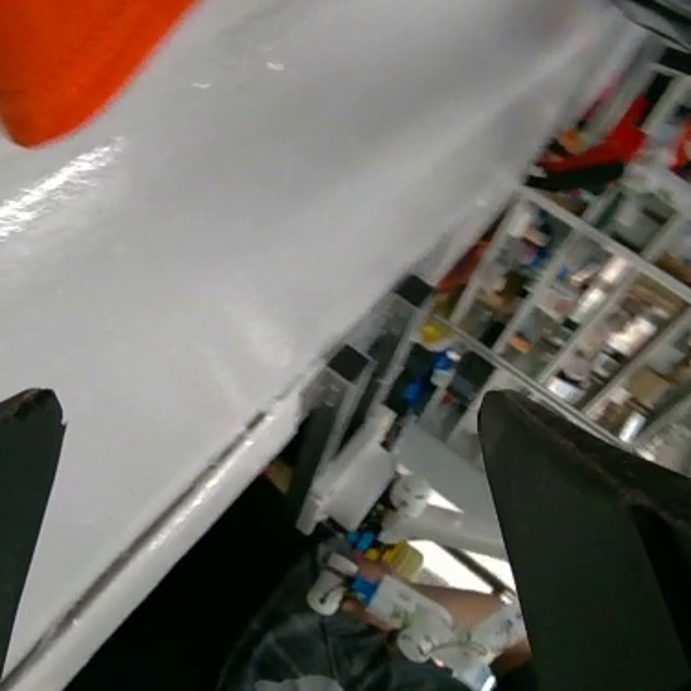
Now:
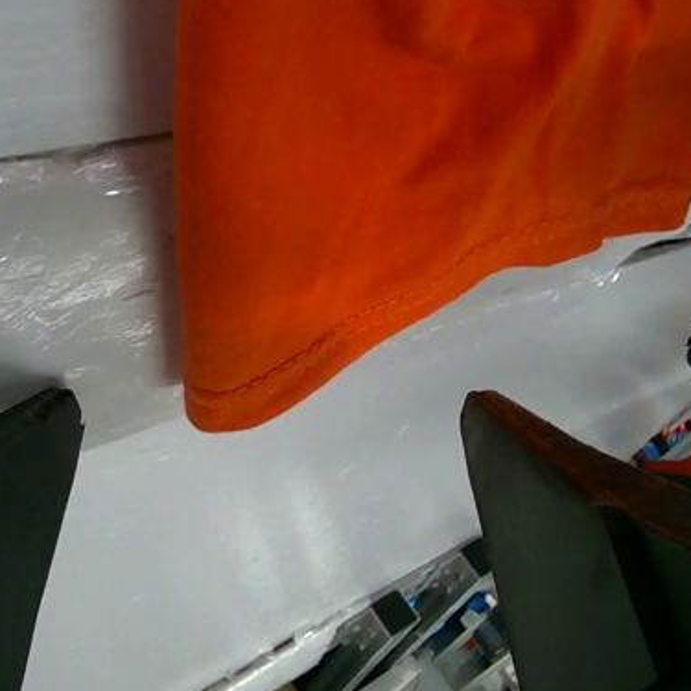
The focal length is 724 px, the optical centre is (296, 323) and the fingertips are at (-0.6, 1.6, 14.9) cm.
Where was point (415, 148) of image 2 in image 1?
out of view
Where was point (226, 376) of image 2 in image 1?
[22, 68]
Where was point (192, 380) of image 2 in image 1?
out of view
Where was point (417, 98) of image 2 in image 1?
out of view
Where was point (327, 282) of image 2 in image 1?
out of view
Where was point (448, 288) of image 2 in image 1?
out of view
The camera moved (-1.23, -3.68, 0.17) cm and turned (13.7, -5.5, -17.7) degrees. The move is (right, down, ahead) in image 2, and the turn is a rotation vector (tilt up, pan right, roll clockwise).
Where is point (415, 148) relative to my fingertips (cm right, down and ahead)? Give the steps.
In image 1: out of view, so can't triangulate
Depth by eye ≈ 14.0 cm
Right of the camera = (x - centre x) · depth / focal length = (415 - 296) · 14.0 / 724 = 2.3 cm
Down from the camera = (y - centre y) · depth / focal length = (148 - 323) · 14.0 / 724 = -3.4 cm
From the fingertips = (right, down, depth) - fingertips = (2.3, -3.4, 14.0) - (-0.6, 1.6, 14.9) = (2.9, -5.0, -0.9) cm
Between the fingers? no
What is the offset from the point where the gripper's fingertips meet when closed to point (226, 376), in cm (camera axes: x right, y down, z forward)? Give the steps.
In image 1: (22, 68)
Lens distortion: small
With the camera's turn undone = (22, 68) rotated by (-13.7, 5.5, 17.7) degrees = (169, 199)
Disparity in y = 199 - 376 = -177 px
Pixels from centre = 199 - 323 = -124 px
Depth = (focal length · move down - pixels from centre · move ahead) / disparity = (724 · (-3.68) - (-124) · 0.17) / (-177) = (-2664.32 - (-21.08)) / (-177) = -2643.24 / (-177) = 14.9 cm
Right of the camera = (x - centre x) · depth / focal length = (226 - 296) · 14.9 / 724 = -1.4 cm
Down from the camera = (y - centre y) · depth / focal length = (376 - 323) · 14.9 / 724 = 1.1 cm
From the fingertips = (right, down, depth) - fingertips = (-1.4, 1.1, 14.9) - (-0.6, 1.6, 14.9) = (-0.8, -0.5, 0.0) cm
Between the fingers? yes
